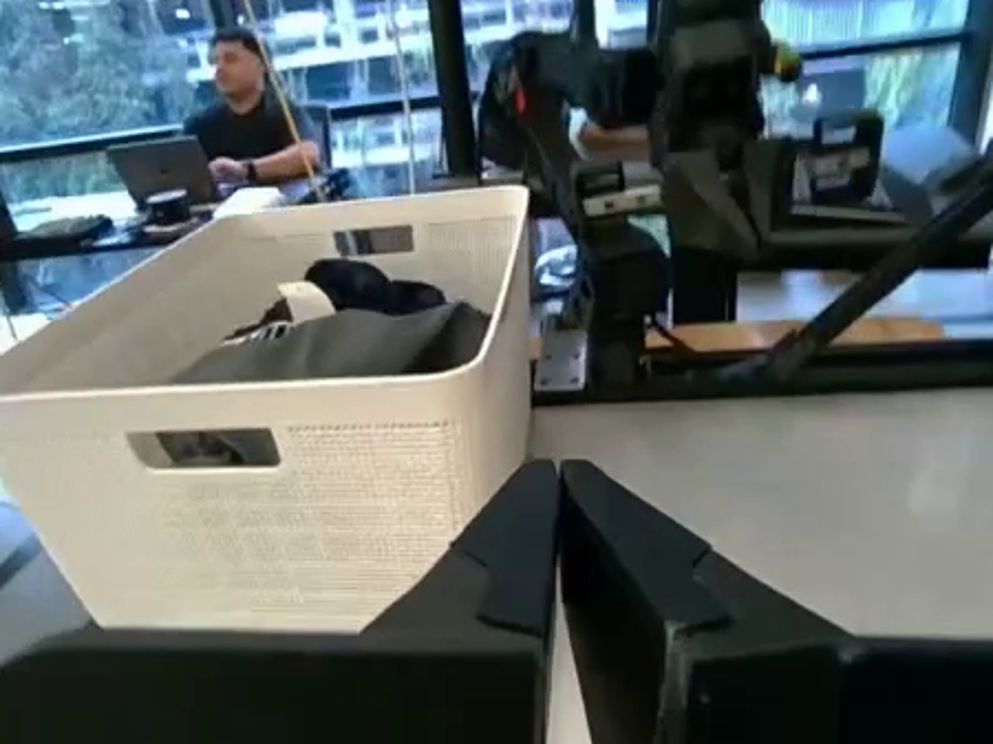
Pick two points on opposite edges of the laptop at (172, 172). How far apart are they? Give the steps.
Actual size ≈ 28.4 cm
Endpoints: (121, 180), (209, 168)
Apparent size = √((209 − 121)² + (180 − 168)²) = 89 px
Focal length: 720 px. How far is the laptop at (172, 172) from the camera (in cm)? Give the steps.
Depth = focal length × actual size ÷ apparent size = 720 × 28.4 ÷ 89 = 229.8 cm
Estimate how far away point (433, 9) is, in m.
0.965
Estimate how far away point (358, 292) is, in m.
0.536
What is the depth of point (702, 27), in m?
0.433
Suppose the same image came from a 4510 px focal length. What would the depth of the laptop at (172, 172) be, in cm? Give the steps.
Depth = focal length × actual size ÷ apparent size = 4510 × 28.4 ÷ 89 = 1439.1 cm
